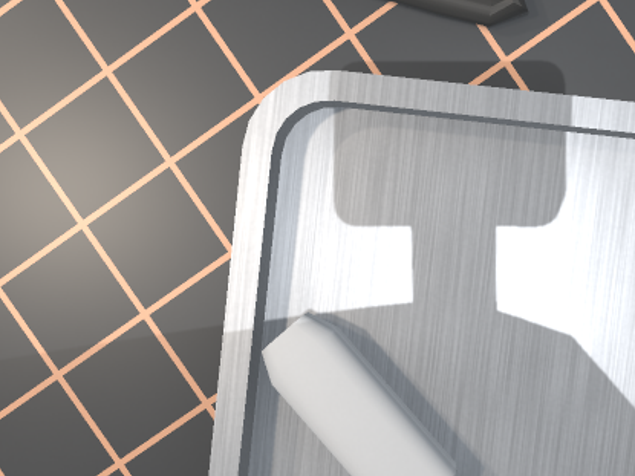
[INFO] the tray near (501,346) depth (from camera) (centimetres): 19.1
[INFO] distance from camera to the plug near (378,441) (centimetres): 18.2
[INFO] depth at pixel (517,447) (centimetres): 19.1
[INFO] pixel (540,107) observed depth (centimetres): 18.0
